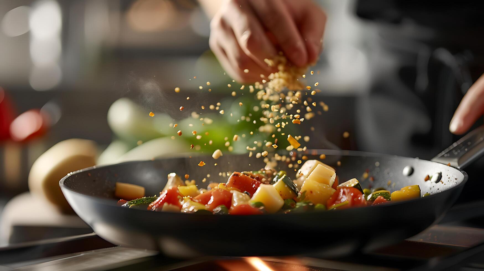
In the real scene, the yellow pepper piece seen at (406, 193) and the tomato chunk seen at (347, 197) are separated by 0.05 m, point to point.
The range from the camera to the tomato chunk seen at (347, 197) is 0.47 m.
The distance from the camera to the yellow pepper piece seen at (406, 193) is 0.48 m.
